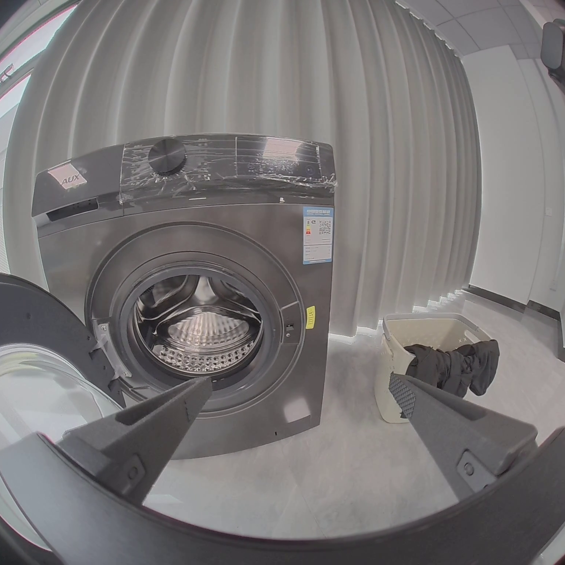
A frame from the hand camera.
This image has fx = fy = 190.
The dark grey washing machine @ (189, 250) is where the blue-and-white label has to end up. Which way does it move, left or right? Left
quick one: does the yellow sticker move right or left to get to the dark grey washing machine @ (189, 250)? Left
